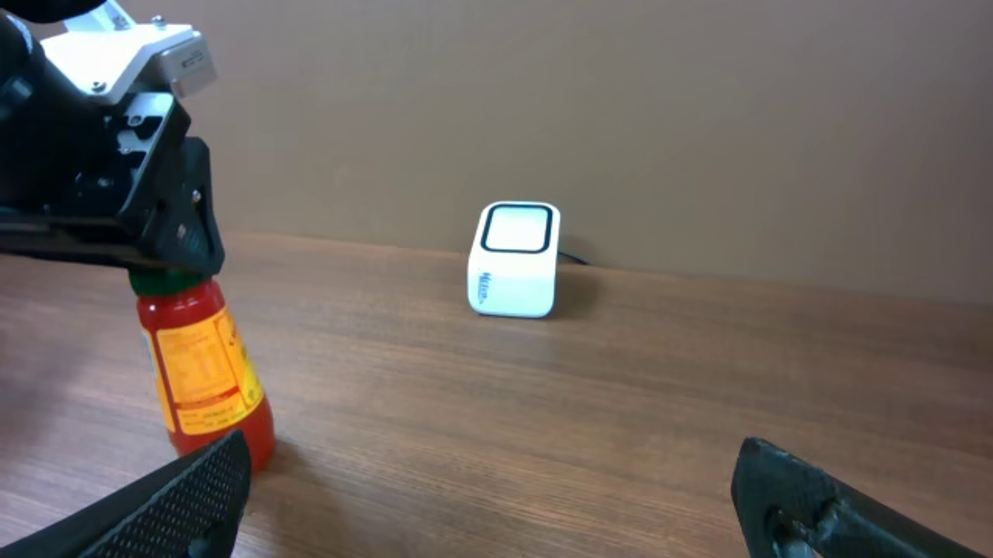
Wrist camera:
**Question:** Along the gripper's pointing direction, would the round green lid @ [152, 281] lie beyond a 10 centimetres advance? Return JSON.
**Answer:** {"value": true}

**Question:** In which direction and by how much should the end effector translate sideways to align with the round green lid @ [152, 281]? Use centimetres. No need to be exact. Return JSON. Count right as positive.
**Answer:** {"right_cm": -19}

